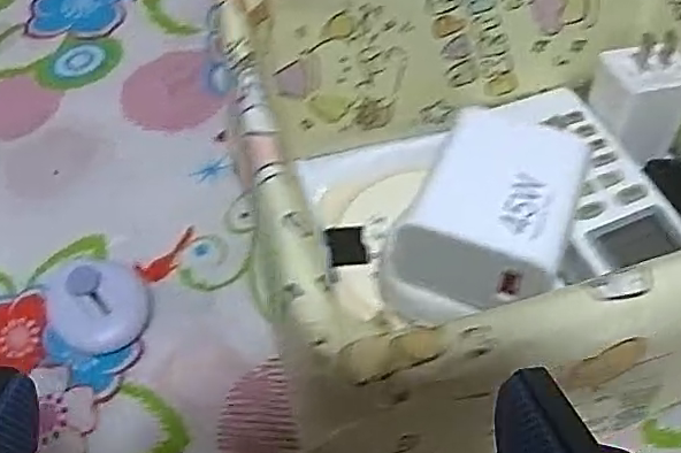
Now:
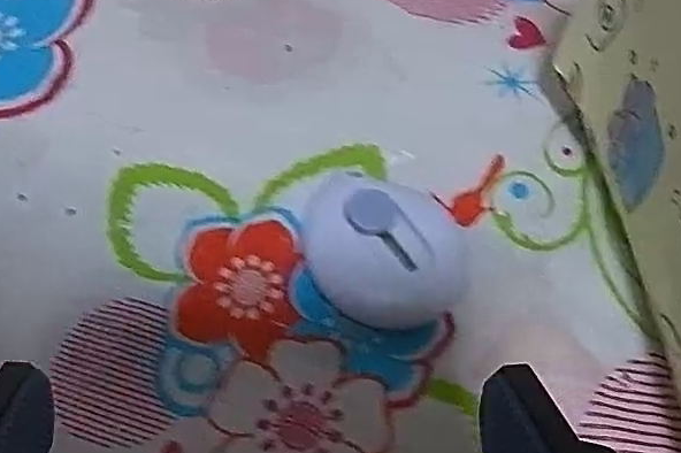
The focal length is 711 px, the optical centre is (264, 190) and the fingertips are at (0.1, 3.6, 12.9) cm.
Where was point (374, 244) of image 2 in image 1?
[84, 301]
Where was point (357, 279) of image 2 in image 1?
[75, 325]
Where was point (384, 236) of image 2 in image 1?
[92, 295]
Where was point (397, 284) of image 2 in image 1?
[100, 325]
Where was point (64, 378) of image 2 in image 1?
out of view
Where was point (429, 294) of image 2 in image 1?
[122, 329]
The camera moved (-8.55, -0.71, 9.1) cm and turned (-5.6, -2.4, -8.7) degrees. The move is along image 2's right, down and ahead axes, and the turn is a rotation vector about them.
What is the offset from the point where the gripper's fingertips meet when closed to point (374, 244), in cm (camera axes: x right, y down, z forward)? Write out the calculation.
Same point in image 1: (84, 301)
Lens distortion: small
Corrected for the turn = (84, 301) rotated by (5.6, 2.4, 8.7) degrees = (107, 205)
Parallax in x = 107 - 374 = -267 px
Pixels from centre = 107 - 264 = -157 px
Depth = (focal length * move right - pixels from centre * move ahead) / parallax = (711 * (-8.55) - (-157) * 9.1) / (-267) = (-6079.05 - (-1428.7)) / (-267) = -4650.35 / (-267) = 17.4 cm
Right of the camera = (x - centre x) * depth / focal length = (374 - 264) * 17.4 / 711 = 2.7 cm
Down from the camera = (y - centre y) * depth / focal length = (244 - 190) * 17.4 / 711 = 1.3 cm
Offset = (right, down, depth) - fingertips = (2.7, 1.3, 17.4) - (0.1, 3.6, 12.9) = (2.6, -2.3, 4.5) cm
If I closed now, would that point be between the fingertips? no
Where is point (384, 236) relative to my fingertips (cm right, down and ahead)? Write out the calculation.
Same point in image 1: (92, 295)
Lens distortion: small
Corrected for the turn = (92, 295) rotated by (5.6, 2.4, 8.7) degrees = (116, 200)
Parallax in x = 116 - 384 = -268 px
Pixels from centre = 116 - 264 = -148 px
Depth = (focal length * move right - pixels from centre * move ahead) / parallax = (711 * (-8.55) - (-148) * 9.1) / (-268) = (-6079.05 - (-1346.8)) / (-268) = -4732.25 / (-268) = 17.7 cm
Right of the camera = (x - centre x) * depth / focal length = (384 - 264) * 17.7 / 711 = 3.0 cm
Down from the camera = (y - centre y) * depth / focal length = (236 - 190) * 17.7 / 711 = 1.1 cm
Offset = (right, down, depth) - fingertips = (3.0, 1.1, 17.7) - (0.1, 3.6, 12.9) = (2.9, -2.5, 4.8) cm
If I closed now, would that point be between the fingertips? no
